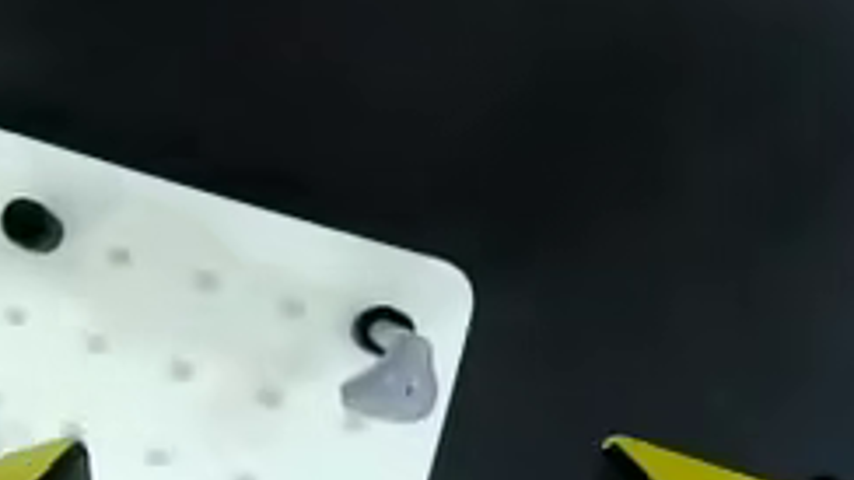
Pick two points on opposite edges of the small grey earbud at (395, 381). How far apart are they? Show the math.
Real size ~ 1.7 cm
Endpoints: (377, 418), (418, 337)
Apparent size = sqrt((418 - 377)**2 + (418 - 337)**2) = 91 px
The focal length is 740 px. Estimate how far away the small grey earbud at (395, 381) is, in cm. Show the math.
Distance = focal length * real size / apparent size = 740 * 1.7 / 91 = 13.8 cm
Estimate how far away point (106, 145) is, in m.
0.169
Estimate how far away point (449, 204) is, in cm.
17.9
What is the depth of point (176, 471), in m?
0.150
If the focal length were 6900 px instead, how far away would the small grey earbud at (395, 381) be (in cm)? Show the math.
Distance = focal length * real size / apparent size = 6900 * 1.7 / 91 = 128.9 cm
